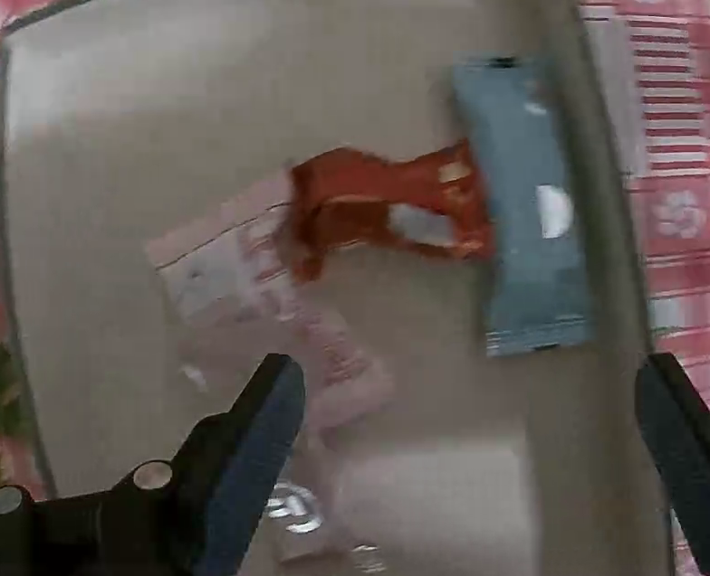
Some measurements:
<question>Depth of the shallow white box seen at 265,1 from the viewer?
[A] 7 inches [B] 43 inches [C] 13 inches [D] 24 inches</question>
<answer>A</answer>
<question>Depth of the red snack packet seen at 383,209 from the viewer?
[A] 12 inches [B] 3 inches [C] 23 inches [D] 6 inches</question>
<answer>D</answer>
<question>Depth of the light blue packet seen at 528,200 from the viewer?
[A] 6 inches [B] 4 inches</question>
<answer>A</answer>
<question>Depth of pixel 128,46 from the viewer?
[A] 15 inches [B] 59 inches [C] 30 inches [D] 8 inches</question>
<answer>D</answer>
